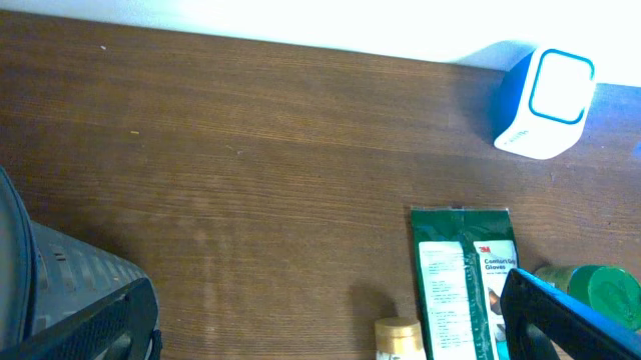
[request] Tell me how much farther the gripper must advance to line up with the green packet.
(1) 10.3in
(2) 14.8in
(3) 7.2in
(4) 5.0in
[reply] (1) 10.3in
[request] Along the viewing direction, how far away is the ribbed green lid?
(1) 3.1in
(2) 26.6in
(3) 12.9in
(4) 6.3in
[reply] (3) 12.9in
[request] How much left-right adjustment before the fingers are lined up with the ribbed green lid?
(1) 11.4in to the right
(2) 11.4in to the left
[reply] (1) 11.4in to the right
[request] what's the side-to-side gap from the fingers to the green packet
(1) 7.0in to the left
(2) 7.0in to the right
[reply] (2) 7.0in to the right
